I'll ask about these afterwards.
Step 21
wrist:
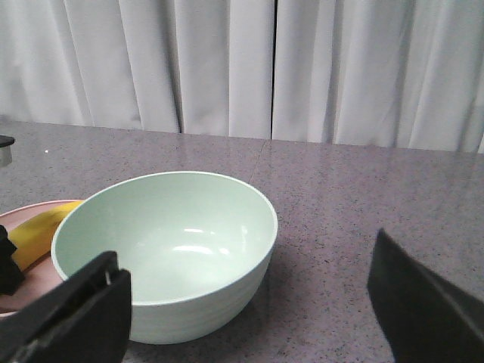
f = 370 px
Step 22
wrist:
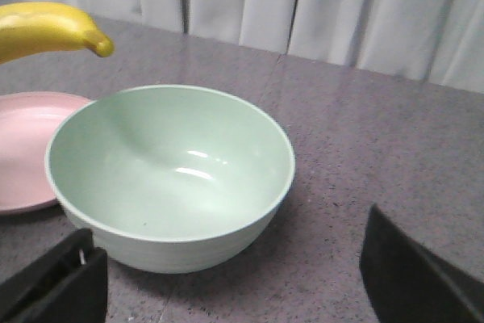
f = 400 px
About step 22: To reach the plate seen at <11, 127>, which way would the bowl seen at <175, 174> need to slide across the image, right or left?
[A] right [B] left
B
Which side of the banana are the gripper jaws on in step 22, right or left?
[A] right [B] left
A
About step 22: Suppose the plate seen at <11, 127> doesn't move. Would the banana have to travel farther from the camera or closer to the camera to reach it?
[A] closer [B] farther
B
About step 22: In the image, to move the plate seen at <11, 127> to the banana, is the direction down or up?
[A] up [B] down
A
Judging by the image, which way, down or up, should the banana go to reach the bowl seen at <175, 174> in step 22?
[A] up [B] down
B
